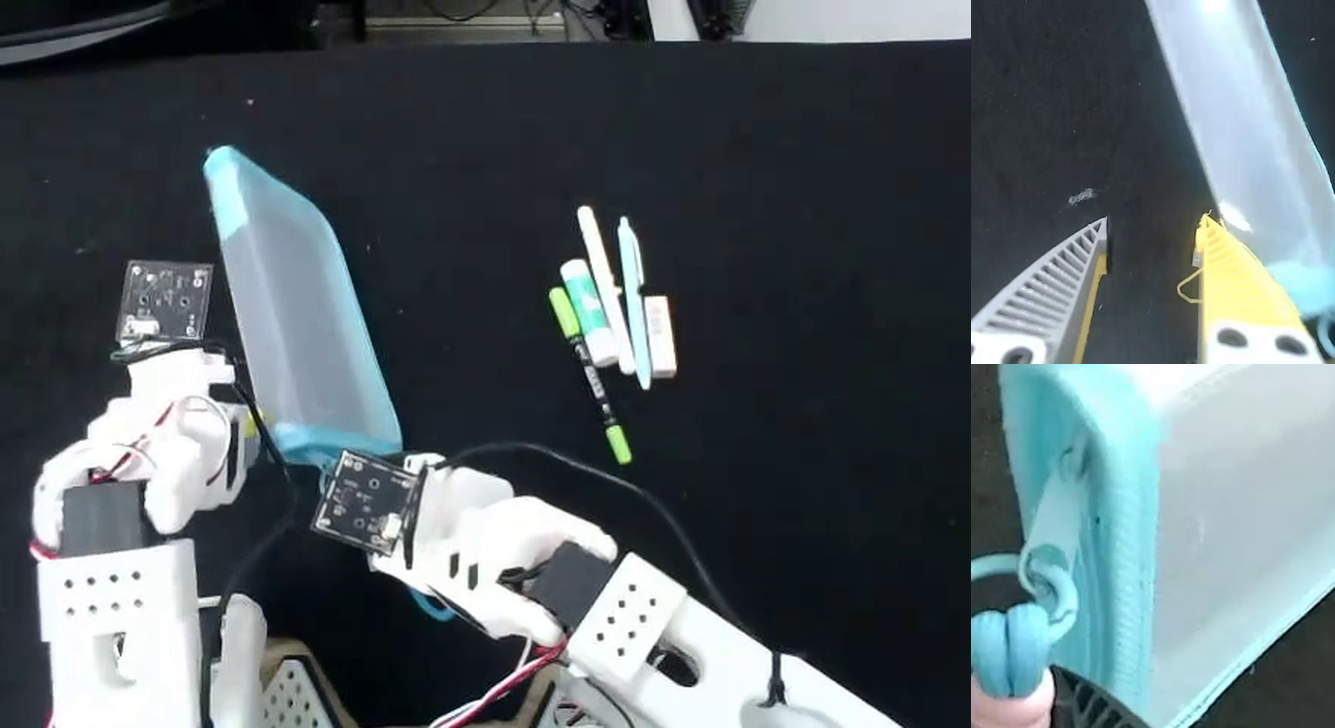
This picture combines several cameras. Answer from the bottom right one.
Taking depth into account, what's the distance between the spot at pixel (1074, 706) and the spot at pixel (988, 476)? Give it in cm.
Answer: Estimated: 12.0 cm.
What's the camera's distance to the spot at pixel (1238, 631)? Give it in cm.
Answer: Approximately 22.9 cm.
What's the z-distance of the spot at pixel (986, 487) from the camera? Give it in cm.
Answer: It's roughly 21.3 cm from the lens.
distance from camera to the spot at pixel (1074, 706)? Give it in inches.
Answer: Somewhere near 4.5 in.
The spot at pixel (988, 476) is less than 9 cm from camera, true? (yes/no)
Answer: No.
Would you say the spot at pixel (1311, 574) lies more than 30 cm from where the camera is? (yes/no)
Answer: No.
